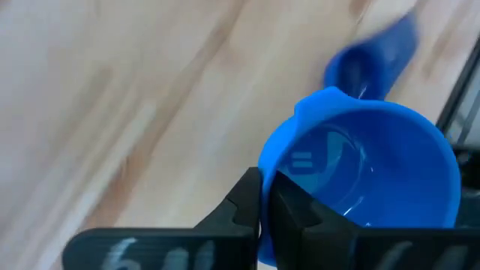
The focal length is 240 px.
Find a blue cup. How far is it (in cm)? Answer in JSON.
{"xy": [358, 149], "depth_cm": 12.3}
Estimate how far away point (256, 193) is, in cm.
7.9
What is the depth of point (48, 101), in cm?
12.9
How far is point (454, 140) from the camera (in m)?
0.255
